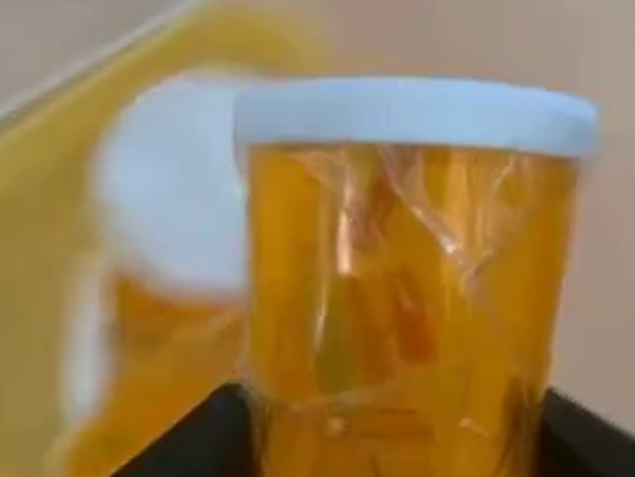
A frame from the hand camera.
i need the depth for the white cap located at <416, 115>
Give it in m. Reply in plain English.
0.077 m, roughly.
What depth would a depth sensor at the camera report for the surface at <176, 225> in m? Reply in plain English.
Depth: 0.162 m.
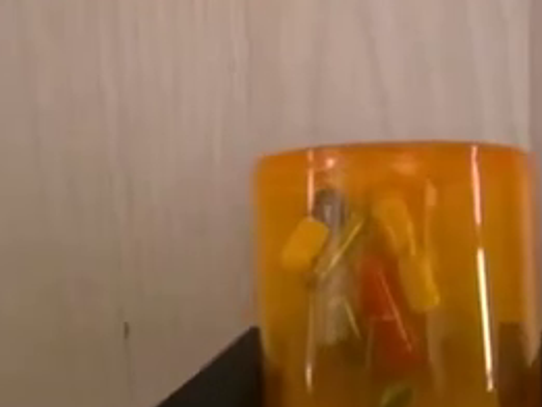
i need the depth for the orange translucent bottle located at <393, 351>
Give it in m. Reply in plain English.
0.079 m, roughly.
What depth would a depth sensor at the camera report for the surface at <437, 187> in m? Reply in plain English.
Depth: 0.083 m.
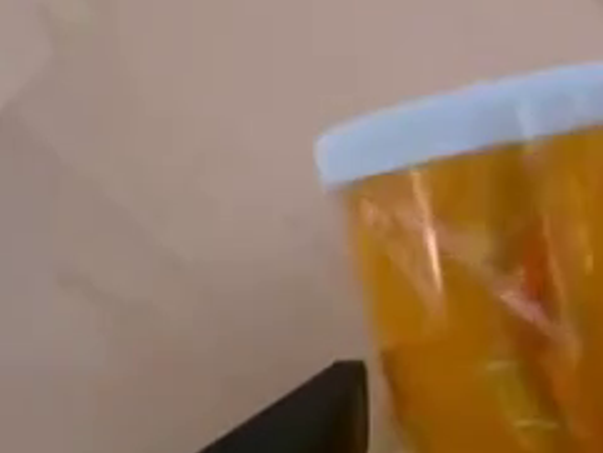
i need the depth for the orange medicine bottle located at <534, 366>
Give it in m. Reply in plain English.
0.086 m, roughly.
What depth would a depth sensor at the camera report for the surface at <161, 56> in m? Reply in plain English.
Depth: 0.133 m.
